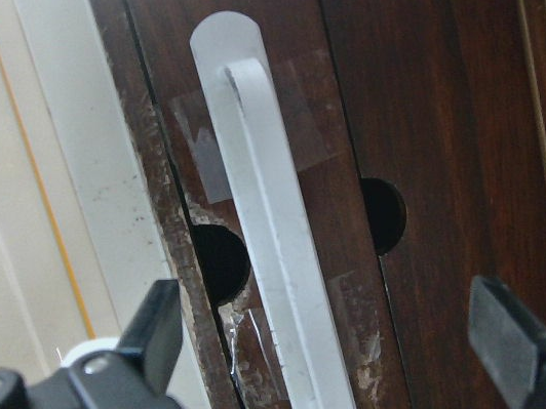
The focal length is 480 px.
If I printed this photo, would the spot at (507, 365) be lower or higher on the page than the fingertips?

lower

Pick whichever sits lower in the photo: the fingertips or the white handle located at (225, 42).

the fingertips

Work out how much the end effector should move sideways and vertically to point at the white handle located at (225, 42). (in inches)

left: 1.5 inches, up: 3.1 inches

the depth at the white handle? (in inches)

7.8 inches

